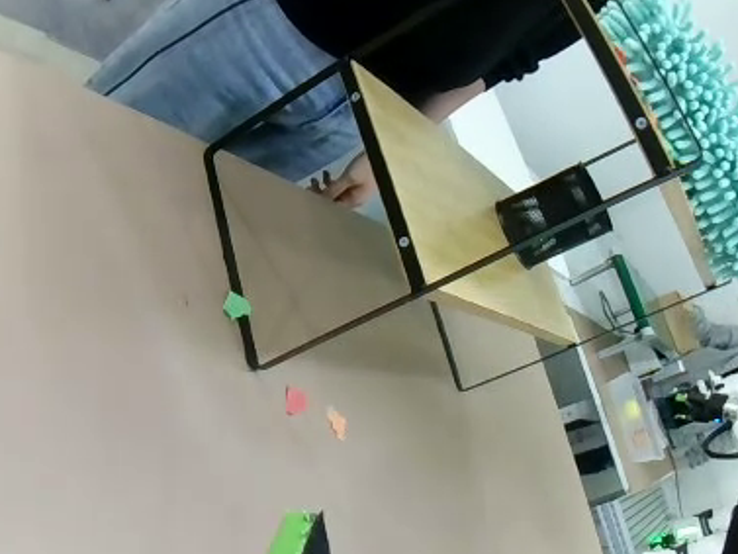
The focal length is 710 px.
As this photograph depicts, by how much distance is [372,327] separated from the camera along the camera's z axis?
774 millimetres

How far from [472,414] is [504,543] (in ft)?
0.575

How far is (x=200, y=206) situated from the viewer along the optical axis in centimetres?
59.2

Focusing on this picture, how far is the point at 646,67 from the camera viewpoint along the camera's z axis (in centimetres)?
49.8

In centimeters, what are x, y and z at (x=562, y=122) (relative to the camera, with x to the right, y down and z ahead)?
(77.0, -62.1, 271.5)

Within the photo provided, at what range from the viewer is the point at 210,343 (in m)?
0.524

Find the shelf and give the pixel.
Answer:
(466,208)

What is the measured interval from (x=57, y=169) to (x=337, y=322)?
333 mm

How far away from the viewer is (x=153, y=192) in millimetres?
542

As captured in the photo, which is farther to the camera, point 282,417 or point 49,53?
point 49,53

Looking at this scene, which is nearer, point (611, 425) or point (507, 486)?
point (507, 486)

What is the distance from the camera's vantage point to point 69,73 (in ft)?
5.535

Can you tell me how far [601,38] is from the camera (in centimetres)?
44.6

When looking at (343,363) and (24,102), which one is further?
(343,363)

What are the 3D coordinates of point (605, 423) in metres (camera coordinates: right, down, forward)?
(0.667, 0.404, 1.886)

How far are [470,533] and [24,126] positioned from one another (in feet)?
2.046

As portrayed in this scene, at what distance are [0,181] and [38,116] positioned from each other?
74 millimetres

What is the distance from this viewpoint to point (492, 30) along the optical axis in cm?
72.6
